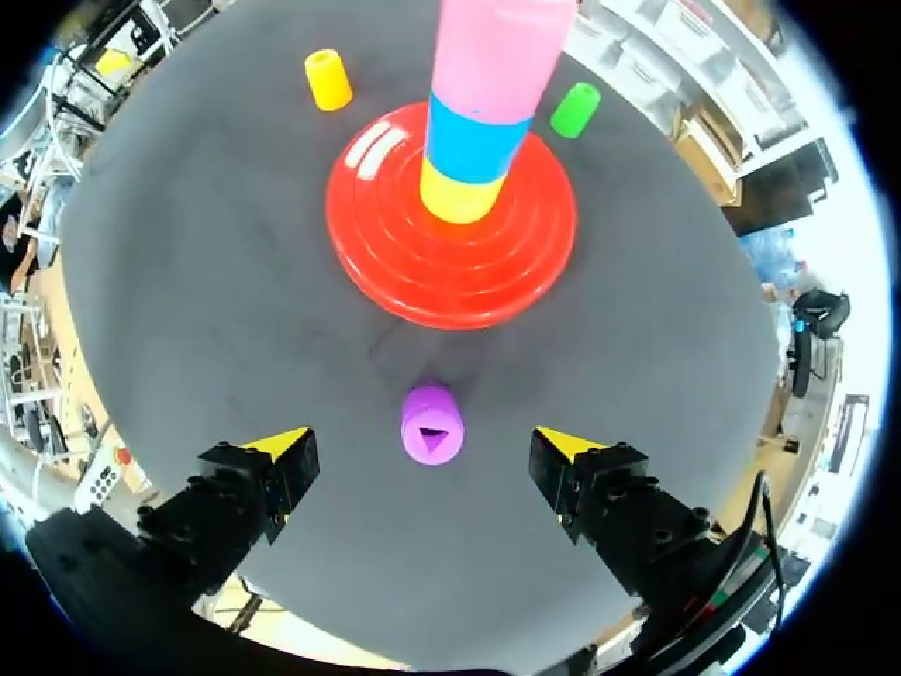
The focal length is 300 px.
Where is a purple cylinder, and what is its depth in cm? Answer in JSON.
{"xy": [431, 424], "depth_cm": 13.9}
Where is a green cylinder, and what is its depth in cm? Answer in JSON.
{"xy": [575, 109], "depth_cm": 16.6}
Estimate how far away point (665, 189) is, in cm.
20.3
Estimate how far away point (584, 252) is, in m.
0.199
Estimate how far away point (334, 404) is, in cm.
19.0
